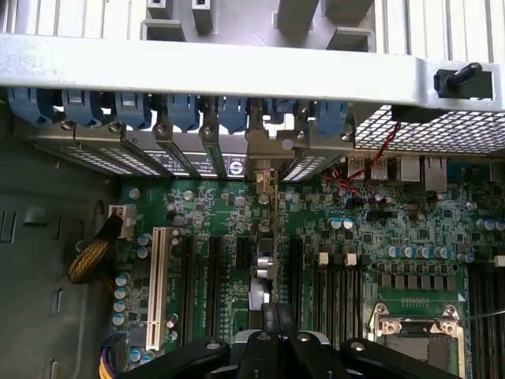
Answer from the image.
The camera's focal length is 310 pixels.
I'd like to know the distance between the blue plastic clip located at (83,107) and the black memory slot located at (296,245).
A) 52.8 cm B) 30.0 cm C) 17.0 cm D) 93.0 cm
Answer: C
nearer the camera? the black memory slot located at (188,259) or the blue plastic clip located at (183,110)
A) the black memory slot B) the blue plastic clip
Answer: B
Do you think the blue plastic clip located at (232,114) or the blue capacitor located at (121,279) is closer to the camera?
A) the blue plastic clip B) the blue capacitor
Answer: A
